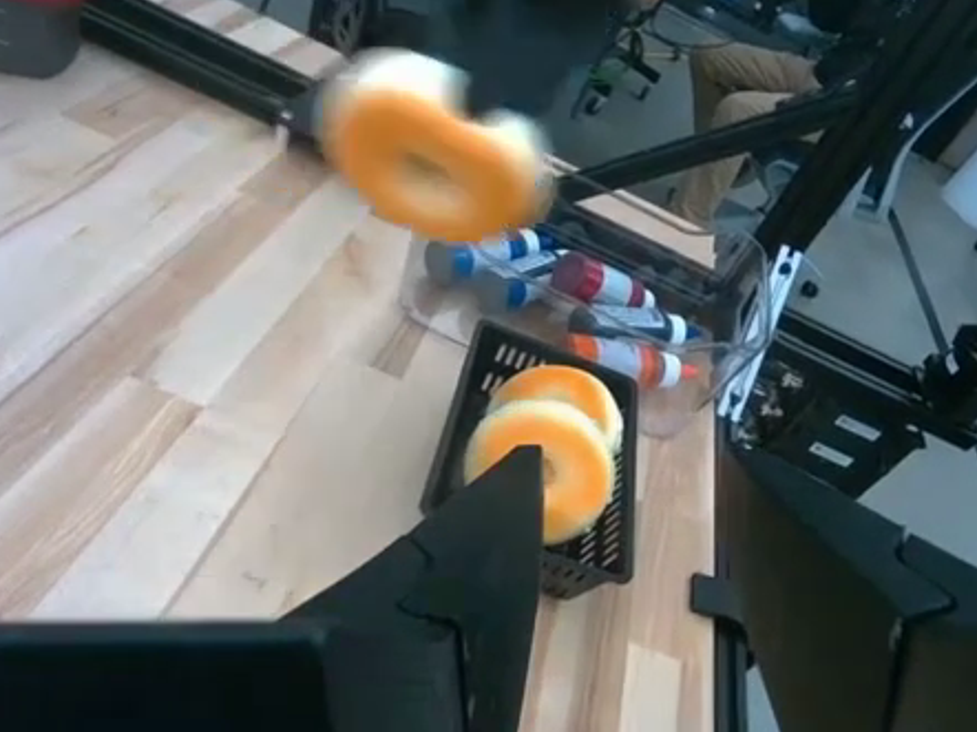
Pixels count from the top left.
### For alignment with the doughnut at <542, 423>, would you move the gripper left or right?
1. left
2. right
1

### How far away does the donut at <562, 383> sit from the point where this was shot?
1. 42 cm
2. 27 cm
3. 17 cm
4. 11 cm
1

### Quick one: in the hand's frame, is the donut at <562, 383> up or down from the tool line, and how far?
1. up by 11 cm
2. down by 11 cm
2

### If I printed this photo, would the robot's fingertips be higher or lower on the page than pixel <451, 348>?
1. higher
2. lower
2

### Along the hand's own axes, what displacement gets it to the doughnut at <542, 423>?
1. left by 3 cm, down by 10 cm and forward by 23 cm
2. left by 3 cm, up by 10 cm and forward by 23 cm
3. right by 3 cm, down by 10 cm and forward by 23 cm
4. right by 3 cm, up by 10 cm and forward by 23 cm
1

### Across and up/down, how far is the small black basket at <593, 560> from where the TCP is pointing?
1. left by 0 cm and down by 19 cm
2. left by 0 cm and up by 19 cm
1

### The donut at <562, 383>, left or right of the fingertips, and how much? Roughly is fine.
left by 2 cm

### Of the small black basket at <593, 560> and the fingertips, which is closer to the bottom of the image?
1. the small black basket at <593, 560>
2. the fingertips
1

